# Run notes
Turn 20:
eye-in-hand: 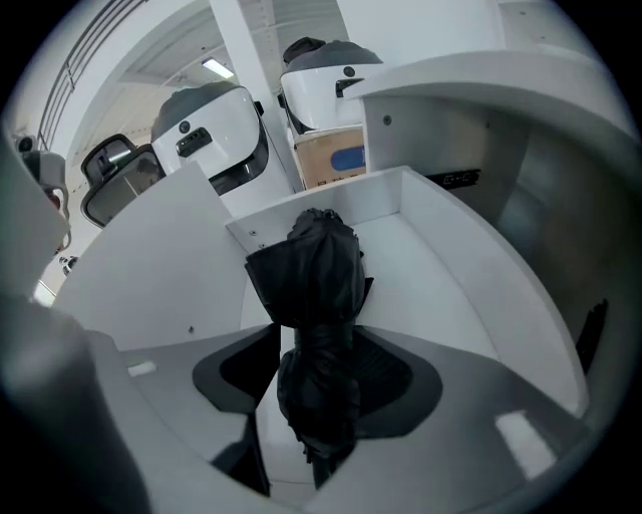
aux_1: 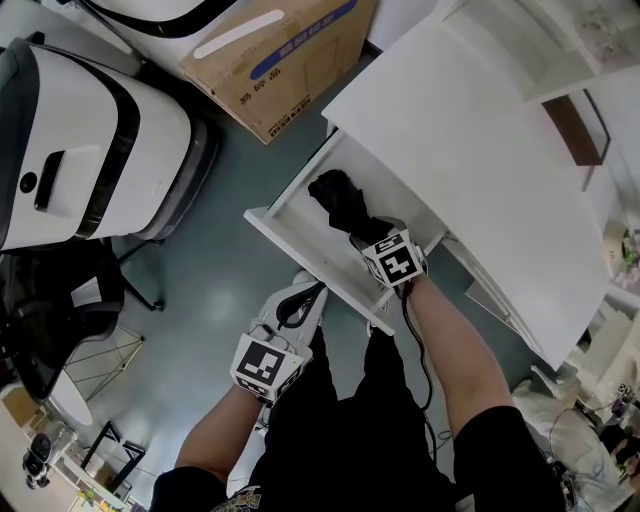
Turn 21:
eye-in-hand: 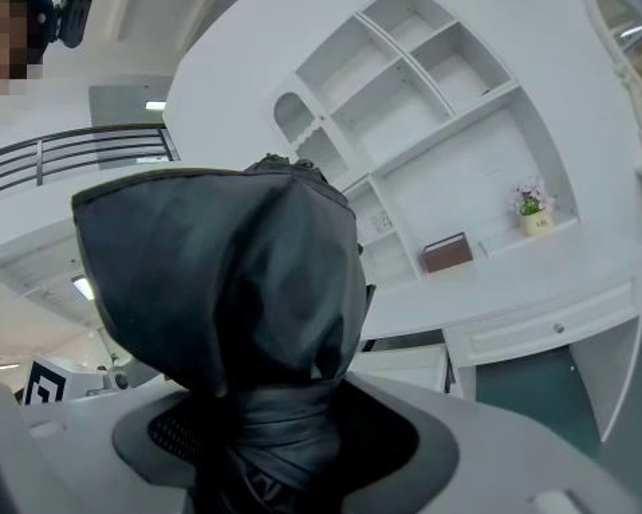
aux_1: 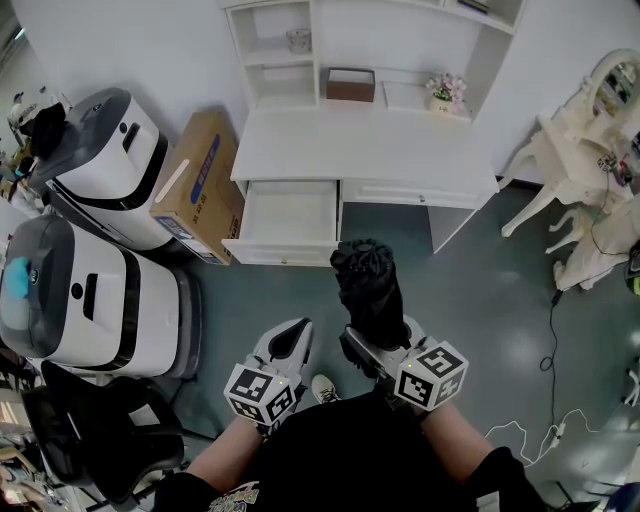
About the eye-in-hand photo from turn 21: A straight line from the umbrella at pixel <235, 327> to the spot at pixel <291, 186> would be 5.6 cm long.
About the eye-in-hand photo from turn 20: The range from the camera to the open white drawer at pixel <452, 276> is 15.3 cm.
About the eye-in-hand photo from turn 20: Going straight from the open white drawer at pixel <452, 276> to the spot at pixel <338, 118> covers 74.1 cm.
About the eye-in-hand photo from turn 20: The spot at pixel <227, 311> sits 18.4 cm from the camera.
